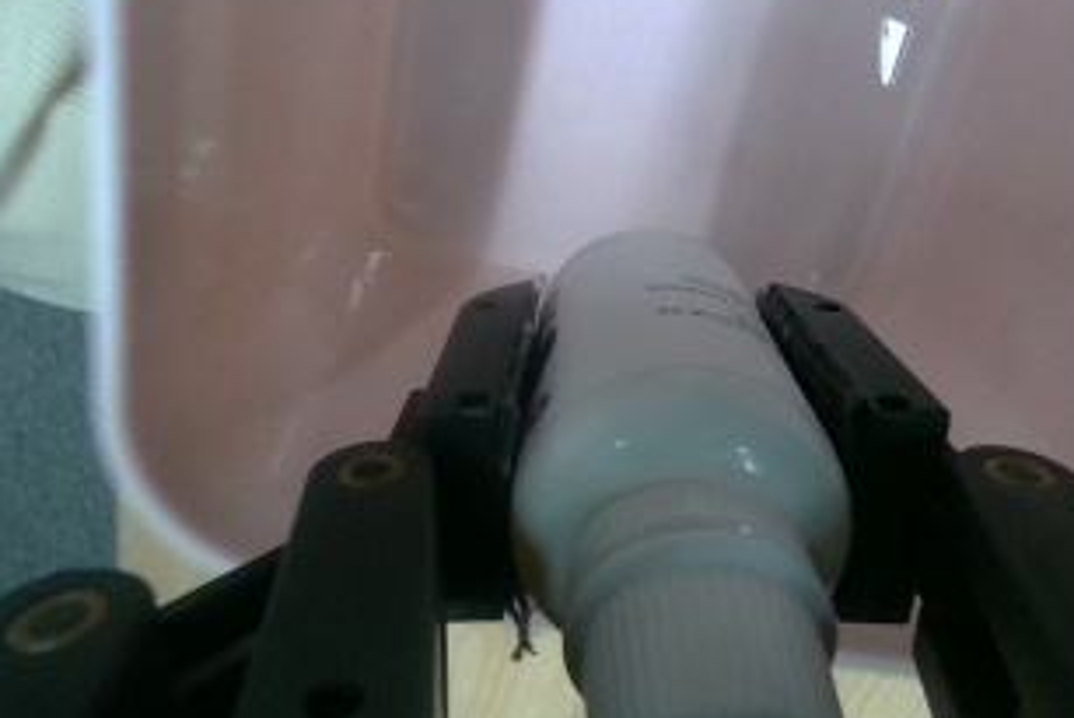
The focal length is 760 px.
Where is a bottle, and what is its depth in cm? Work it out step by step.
Pixel: (680, 485)
Endpoints: (516, 483), (844, 483)
Size in the image = 844 - 516 = 328 px
Real size ~ 3.2 cm
Distance = focal length * real size / size in the image = 760 * 3.2 / 328 = 7.4 cm
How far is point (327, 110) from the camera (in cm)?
19.5
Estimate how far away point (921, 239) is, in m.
0.214
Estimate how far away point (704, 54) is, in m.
0.194
